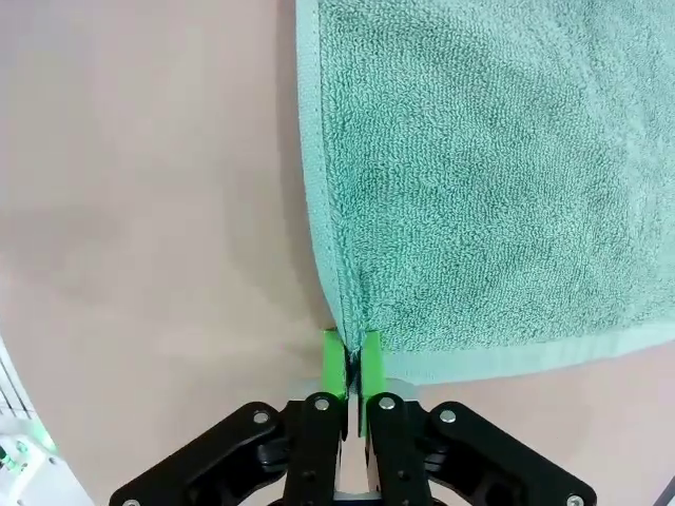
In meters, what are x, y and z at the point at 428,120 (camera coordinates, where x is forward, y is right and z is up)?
(0.121, 0.030, 0.047)

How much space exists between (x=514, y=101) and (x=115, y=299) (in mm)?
176

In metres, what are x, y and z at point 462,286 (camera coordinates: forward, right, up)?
(0.141, 0.047, -0.010)

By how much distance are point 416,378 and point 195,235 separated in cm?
10.5

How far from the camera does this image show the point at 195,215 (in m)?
0.132

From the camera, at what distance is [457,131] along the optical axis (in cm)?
12.2

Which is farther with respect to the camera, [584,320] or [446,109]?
[584,320]

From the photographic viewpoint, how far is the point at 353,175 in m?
0.125

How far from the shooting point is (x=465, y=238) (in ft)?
0.442

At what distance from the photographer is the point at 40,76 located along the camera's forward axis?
4.15 inches

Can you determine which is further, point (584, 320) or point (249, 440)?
point (584, 320)

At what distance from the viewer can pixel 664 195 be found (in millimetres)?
141

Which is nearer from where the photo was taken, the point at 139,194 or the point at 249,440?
the point at 249,440

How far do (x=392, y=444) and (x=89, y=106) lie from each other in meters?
0.152

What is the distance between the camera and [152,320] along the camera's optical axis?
0.473ft

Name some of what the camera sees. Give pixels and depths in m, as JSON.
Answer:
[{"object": "towel", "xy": [484, 178], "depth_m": 0.128}]

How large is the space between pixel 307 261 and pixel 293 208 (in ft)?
0.068

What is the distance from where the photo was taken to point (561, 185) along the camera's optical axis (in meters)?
0.136
